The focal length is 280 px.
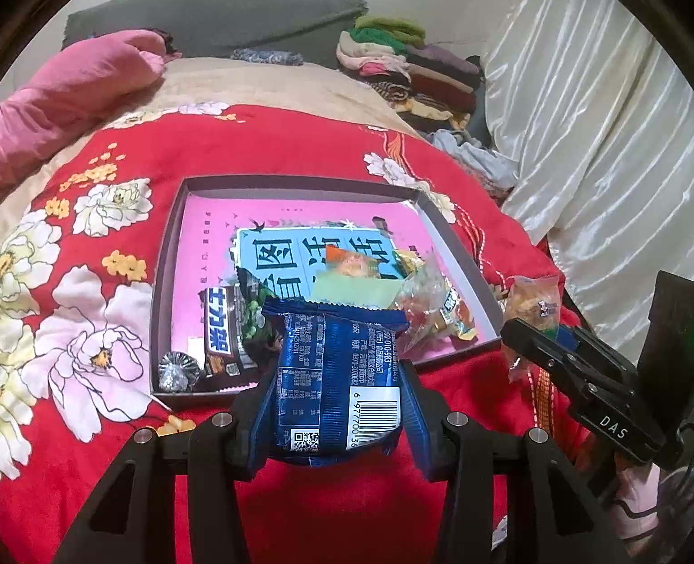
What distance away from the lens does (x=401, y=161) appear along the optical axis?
51.2 cm

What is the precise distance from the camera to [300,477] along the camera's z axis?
14.2 centimetres

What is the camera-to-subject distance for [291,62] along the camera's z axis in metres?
1.219

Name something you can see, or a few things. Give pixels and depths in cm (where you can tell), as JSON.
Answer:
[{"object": "tray", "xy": [168, 274], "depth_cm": 19.2}, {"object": "red blanket", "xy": [267, 147], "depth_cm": 39.0}, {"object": "blue snack packet", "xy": [337, 369], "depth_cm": 10.0}, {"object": "shiny cream curtain", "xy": [597, 134]}]

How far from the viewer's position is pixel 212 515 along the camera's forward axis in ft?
0.127

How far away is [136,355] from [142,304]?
0.041 metres

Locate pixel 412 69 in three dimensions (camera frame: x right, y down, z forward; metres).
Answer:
(0.403, -1.308, 1.308)

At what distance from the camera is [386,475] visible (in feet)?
0.517

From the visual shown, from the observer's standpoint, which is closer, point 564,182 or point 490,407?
point 490,407

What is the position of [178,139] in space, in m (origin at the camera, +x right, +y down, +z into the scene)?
(-0.264, -0.229, 0.340)

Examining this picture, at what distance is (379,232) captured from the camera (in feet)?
1.045

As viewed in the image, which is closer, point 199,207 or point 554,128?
point 199,207

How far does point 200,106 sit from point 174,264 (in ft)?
1.462

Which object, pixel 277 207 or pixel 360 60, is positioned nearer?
pixel 277 207

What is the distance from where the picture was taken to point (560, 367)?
12.0 cm

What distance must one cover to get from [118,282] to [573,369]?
32.1cm

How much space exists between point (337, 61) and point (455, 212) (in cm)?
177.5

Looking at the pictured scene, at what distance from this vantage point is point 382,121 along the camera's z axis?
2.319 feet
